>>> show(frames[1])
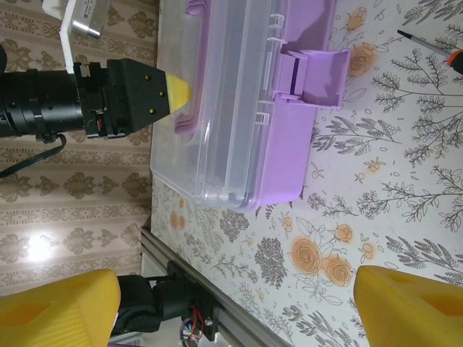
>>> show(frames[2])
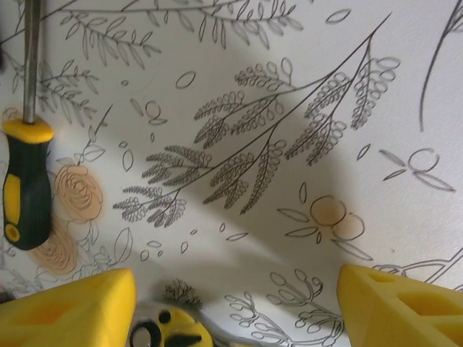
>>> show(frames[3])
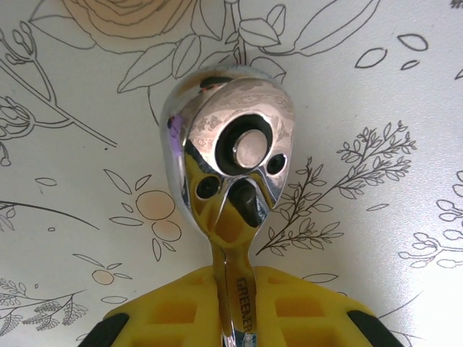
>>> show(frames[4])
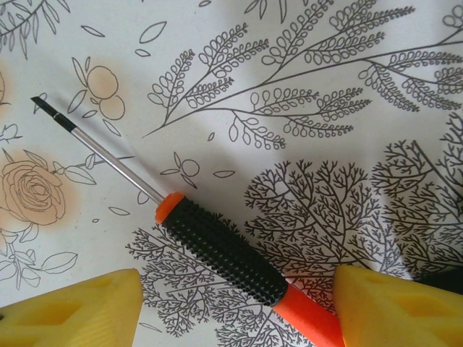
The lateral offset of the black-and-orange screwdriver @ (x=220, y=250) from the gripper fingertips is 0.5 centimetres to the left.
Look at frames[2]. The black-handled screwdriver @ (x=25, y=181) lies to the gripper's left.
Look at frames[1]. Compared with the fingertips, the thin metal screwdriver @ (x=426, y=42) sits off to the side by 14.6 centimetres to the right.
